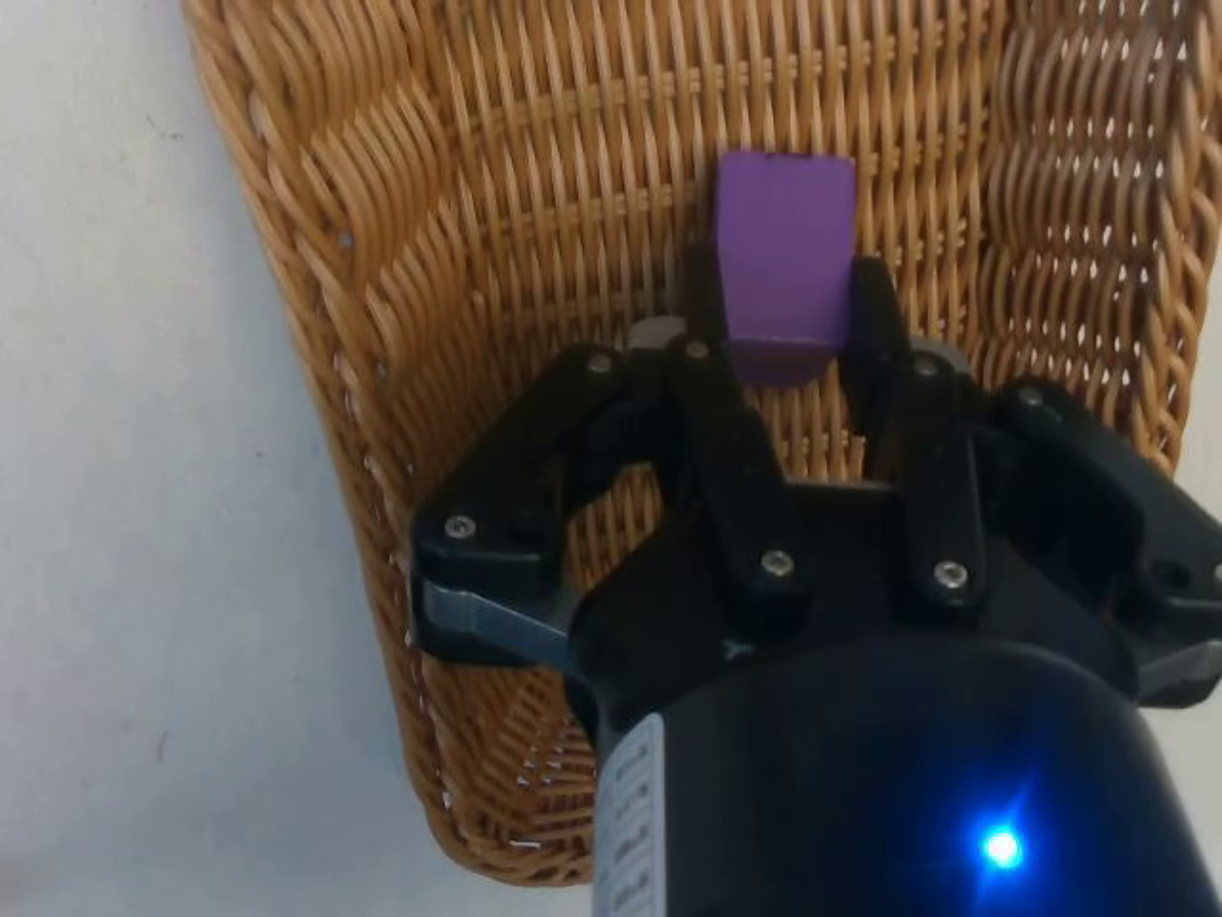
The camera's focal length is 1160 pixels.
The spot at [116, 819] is 0.000 m above the work surface.
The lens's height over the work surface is 0.274 m.
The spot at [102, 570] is 0.000 m above the work surface.
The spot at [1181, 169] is 0.062 m above the work surface.
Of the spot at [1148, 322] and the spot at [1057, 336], the spot at [1148, 322] is higher.
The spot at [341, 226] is 0.054 m above the work surface.
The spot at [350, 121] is 0.038 m above the work surface.
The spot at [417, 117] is 0.019 m above the work surface.
